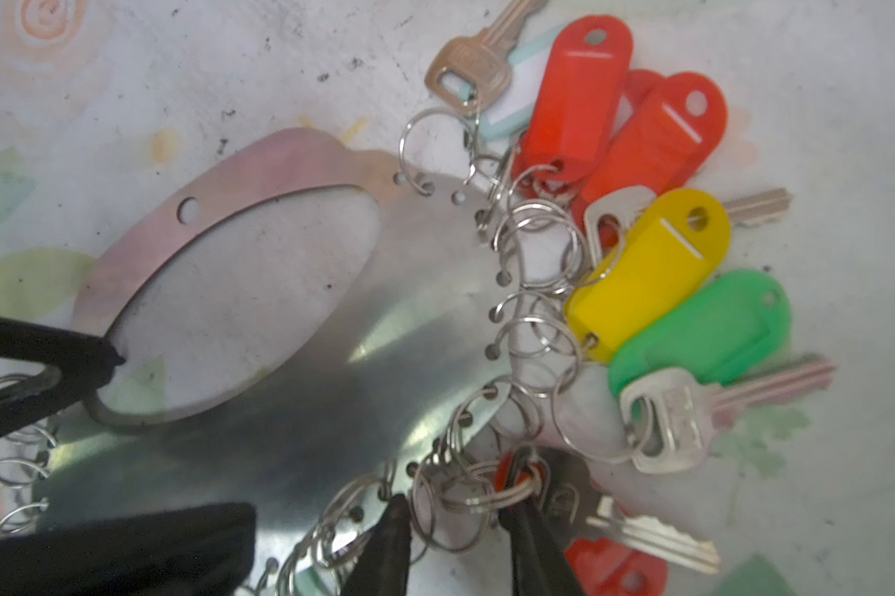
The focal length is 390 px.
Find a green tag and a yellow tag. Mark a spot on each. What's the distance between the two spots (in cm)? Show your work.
Green tag: pixel (728, 327), depth ≈ 9.8 cm
Yellow tag: pixel (677, 240), depth ≈ 10.0 cm
Offset across the image ≈ 2.4 cm
Depth offset = 10.0 − 9.8 = 0.2 cm
Total distance = √(offset across the image² + depth offset²) = √(2.4² + 0.2²) = 2.4 cm
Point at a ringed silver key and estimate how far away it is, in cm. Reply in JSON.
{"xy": [581, 511], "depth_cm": 10.0}
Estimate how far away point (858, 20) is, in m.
0.105
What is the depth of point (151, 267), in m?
0.134
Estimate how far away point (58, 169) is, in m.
0.145
